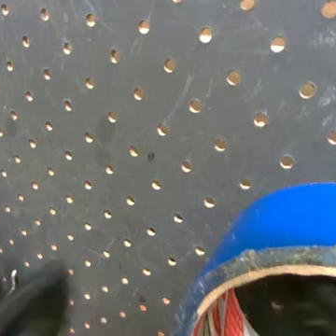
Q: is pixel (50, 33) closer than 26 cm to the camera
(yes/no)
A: yes
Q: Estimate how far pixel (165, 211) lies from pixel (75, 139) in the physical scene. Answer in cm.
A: ~5.8 cm
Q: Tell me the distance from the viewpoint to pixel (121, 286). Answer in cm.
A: 17.4 cm.
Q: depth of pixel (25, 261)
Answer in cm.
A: Close to 20.9 cm.
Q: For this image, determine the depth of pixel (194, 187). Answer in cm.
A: The depth is 13.1 cm.
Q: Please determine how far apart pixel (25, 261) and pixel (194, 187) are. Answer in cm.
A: They're about 14.4 cm apart.
